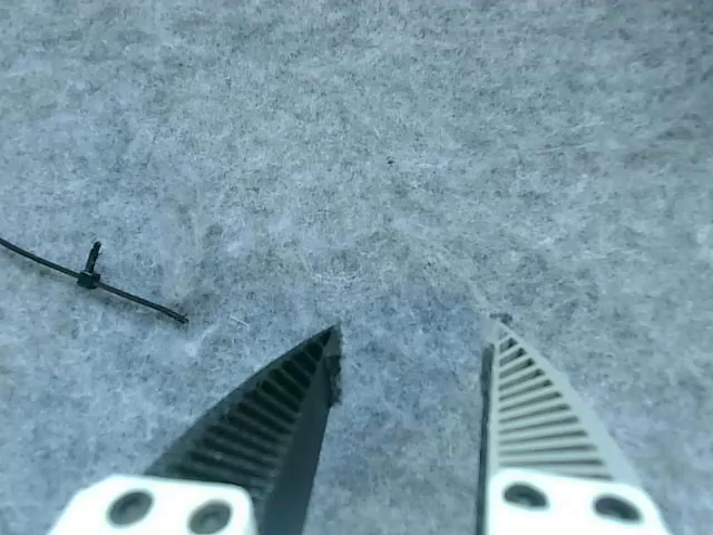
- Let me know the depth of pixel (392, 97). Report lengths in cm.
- 15.0 centimeters.
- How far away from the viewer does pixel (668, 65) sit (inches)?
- The depth is 5.5 inches.
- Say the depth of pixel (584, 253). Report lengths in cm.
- 13.4 centimeters.
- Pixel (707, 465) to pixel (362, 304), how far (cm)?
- Around 9.4 centimeters.
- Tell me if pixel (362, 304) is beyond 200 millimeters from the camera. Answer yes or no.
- No
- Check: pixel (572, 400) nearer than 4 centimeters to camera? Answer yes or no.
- No
